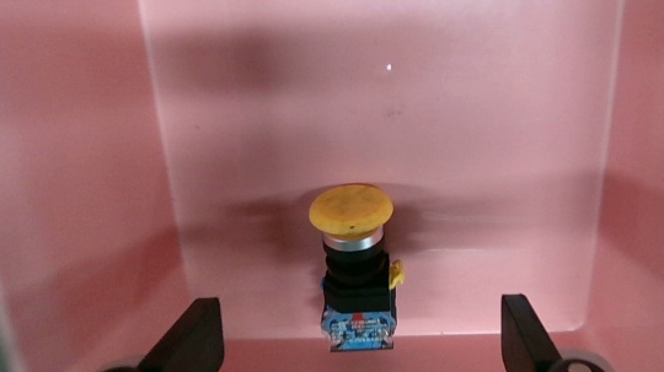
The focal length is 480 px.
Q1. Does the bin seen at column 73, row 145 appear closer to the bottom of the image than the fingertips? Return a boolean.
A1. False

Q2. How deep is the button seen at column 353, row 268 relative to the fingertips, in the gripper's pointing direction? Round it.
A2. 5 centimeters

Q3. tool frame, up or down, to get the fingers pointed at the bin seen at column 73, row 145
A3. Up

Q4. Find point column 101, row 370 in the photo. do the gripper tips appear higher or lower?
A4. Higher

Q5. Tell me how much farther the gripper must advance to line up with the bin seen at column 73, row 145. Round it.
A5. 2 centimeters

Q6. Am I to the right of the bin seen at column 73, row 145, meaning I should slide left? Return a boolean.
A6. True

